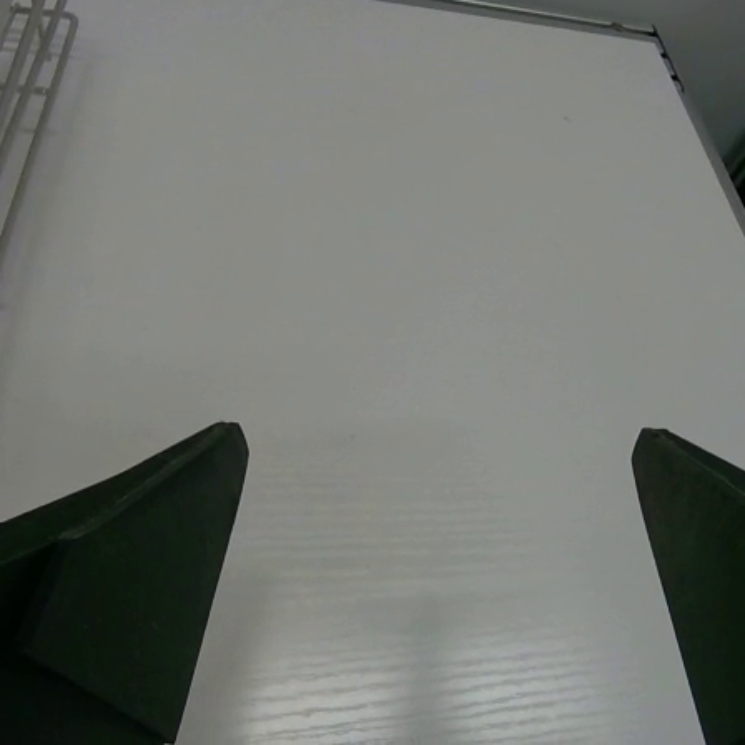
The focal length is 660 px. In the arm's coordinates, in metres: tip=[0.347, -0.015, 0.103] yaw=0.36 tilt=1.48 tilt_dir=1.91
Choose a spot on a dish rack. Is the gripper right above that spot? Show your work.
Dish rack: at (0, 80)
Going straight down, the gripper lands at: (383, 592)
Error right in the image: about -0.213 m
Error up in the image: about 0.247 m
Image right, in the arm's axes = (cos(yaw), sin(yaw)) = (cos(0.36), sin(0.36)) = (0.936, 0.352)
Image up, in the arm's axes = (-sin(yaw), cos(yaw)) = (-0.352, 0.936)
Move = error right * image right + error up * image up = -0.213 * (0.936, 0.352) + 0.247 * (-0.352, 0.936) = (-0.286, 0.156) m
Goal = tip + move = (0.347, -0.015) + (-0.286, 0.156) = (0.061, 0.141) m
Length of the move = sqrt((-0.286)^2 + 0.156^2) = 0.326 m
Lined up (within 0.02 m)? 0.326 >= 0.02, so no
